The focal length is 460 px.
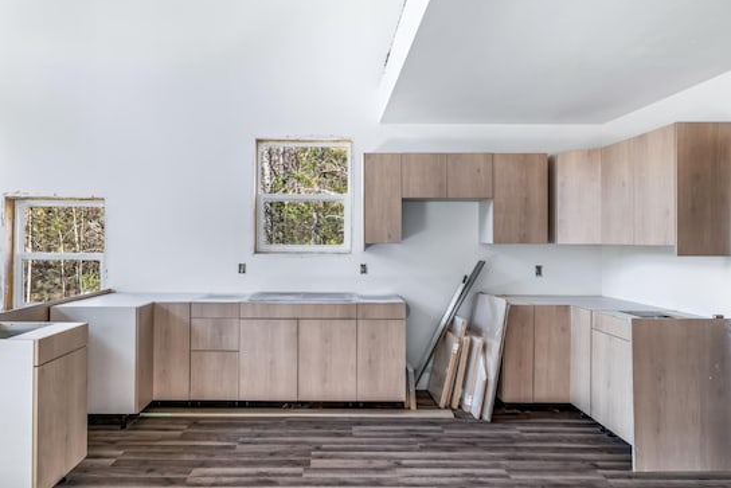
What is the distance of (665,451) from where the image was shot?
284cm

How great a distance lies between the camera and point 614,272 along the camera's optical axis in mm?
4146

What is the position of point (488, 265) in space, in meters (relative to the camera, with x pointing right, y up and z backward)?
(1.13, -0.20, -4.30)

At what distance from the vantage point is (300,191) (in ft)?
14.1

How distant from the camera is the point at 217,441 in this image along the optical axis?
308 cm

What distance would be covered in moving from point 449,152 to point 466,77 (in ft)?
3.73

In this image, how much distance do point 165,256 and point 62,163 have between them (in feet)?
4.18

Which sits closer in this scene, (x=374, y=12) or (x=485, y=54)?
(x=485, y=54)

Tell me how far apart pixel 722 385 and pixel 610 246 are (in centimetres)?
158

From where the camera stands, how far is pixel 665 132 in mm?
2994

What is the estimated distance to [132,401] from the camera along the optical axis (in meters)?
3.31

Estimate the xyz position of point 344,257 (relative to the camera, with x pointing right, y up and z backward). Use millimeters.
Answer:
(-196, -127, -4220)

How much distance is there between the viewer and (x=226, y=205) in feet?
13.7

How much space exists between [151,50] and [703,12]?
402cm

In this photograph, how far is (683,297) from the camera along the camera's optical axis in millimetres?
3324

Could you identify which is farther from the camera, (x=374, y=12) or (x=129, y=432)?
(x=374, y=12)

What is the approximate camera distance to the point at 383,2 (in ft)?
13.4

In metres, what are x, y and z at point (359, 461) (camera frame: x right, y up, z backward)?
(-0.04, -1.36, -2.83)

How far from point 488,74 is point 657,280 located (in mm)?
2049

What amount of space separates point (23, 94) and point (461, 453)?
4.77 metres

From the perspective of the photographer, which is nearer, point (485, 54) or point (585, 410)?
point (485, 54)
